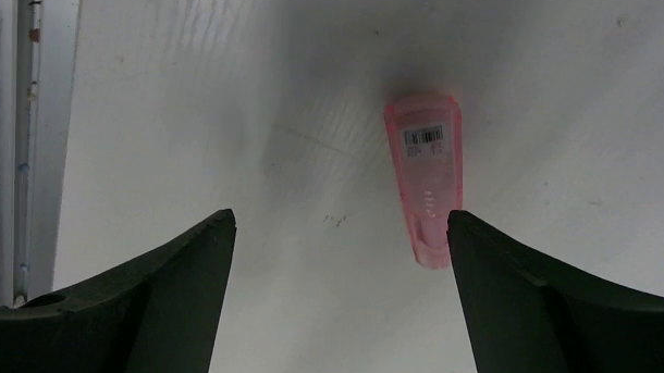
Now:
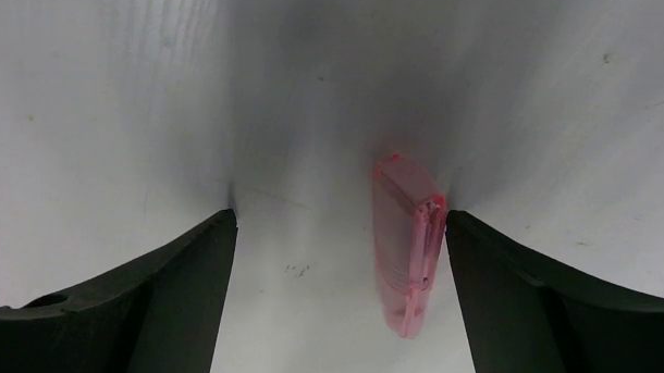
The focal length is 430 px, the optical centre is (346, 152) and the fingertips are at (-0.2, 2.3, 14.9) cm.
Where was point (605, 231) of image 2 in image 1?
[614, 190]
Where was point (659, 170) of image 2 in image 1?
[662, 130]
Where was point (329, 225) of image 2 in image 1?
[363, 169]
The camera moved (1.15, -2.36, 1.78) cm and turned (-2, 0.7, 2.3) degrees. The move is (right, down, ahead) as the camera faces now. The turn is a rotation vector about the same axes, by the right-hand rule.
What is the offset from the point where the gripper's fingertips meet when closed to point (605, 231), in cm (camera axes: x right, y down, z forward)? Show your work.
Same point in image 1: (614, 190)
Lens distortion: small
Corrected for the turn = (614, 190) rotated by (2, -0.7, -2.3) degrees = (607, 164)
Parallax in y = 164 - 231 = -67 px
Pixels from centre = 164 - 152 = 12 px
Depth = (focal length * move down - pixels from centre * move ahead) / parallax = (430 * (-2.36) - 12 * 1.78) / (-67) = (-1014.8 - 21.36) / (-67) = -1036.16 / (-67) = 15.5 cm
Right of the camera = (x - centre x) * depth / focal length = (605 - 346) * 15.5 / 430 = 9.3 cm
Down from the camera = (y - centre y) * depth / focal length = (231 - 152) * 15.5 / 430 = 2.8 cm
Offset = (right, down, depth) - fingertips = (9.3, 2.8, 15.5) - (-0.2, 2.3, 14.9) = (9.5, 0.5, 0.6) cm
Between the fingers? no
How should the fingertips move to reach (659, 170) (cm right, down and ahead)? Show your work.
Same point in image 1: (662, 130)
Lens distortion: small
Corrected for the turn = (662, 130) rotated by (2, -0.7, -2.3) degrees = (653, 103)
Parallax in y = 103 - 170 = -67 px
Pixels from centre = 103 - 152 = -49 px
Depth = (focal length * move down - pixels from centre * move ahead) / parallax = (430 * (-2.36) - (-49) * 1.78) / (-67) = (-1014.8 - (-87.22)) / (-67) = -927.58 / (-67) = 13.8 cm
Right of the camera ~ 10.2 cm
Down from the camera ~ 0.6 cm
Offset = (right, down, depth) - fingertips = (10.2, 0.6, 13.8) - (-0.2, 2.3, 14.9) = (10.4, -1.7, -1.1) cm
Between the fingers? no
